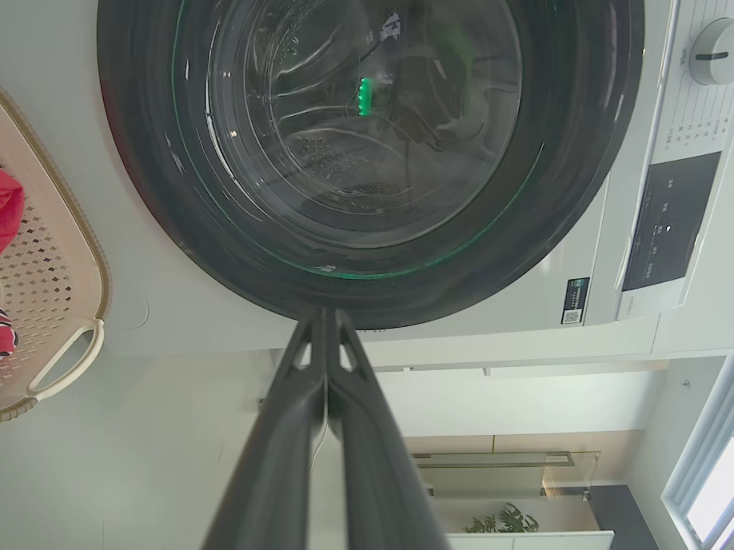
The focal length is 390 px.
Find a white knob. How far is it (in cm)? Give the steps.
Location: (724, 50)
Endpoints: (725, 17), (725, 85)
Span in the image = 85 - 17 = 68 px
Physical span ~ 4.5 cm
Depth = focal length * physical span / span in the image = 390 * 4.5 / 68 = 25.8 cm
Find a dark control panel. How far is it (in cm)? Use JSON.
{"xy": [672, 217], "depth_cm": 32.4}
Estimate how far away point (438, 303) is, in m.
0.377
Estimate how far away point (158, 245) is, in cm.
44.4
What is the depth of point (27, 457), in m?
0.472
